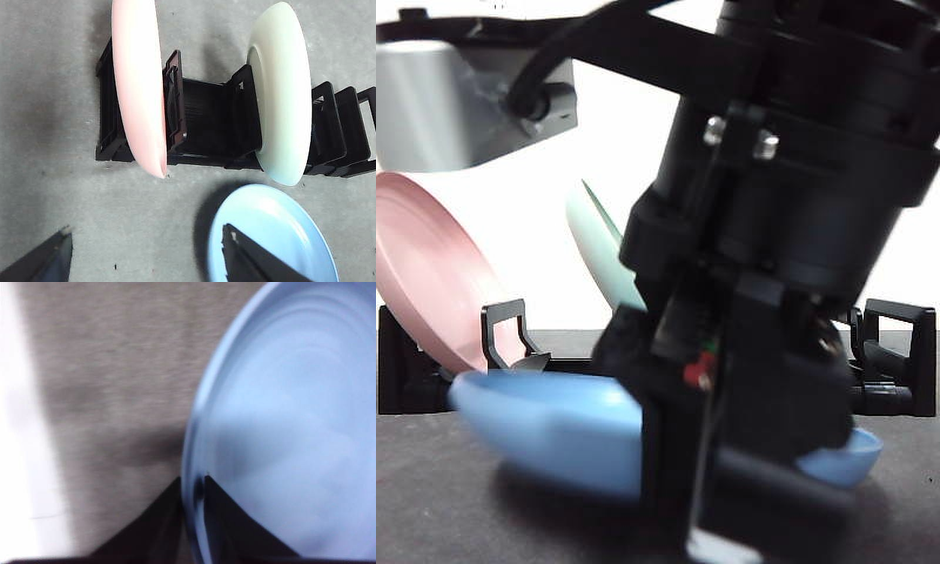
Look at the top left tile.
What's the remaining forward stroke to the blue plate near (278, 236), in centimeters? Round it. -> Around 26 cm to go.
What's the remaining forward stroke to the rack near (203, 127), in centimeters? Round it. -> Around 32 cm to go.
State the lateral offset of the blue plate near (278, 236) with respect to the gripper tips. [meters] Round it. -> My estimate is 0.16 m to the right.
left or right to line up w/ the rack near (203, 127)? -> Right!
